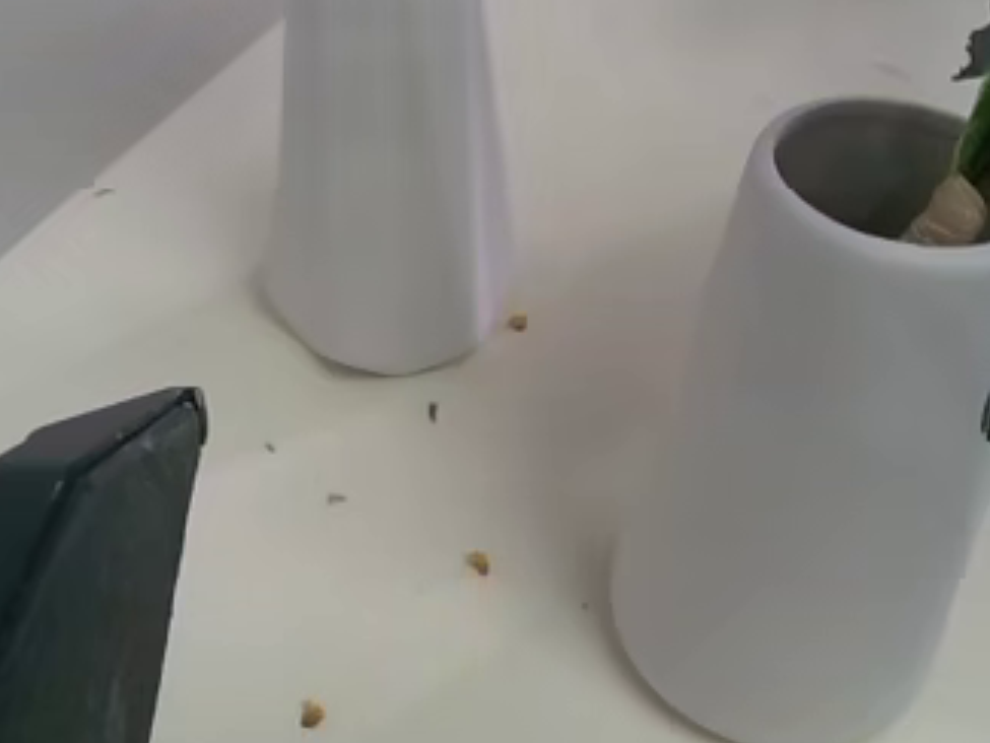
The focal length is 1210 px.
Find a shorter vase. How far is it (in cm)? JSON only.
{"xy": [820, 427], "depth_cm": 22.5}
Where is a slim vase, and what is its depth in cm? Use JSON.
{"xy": [391, 111], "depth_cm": 32.3}
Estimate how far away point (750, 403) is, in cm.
23.3
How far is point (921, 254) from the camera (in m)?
0.204
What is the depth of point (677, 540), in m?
0.265
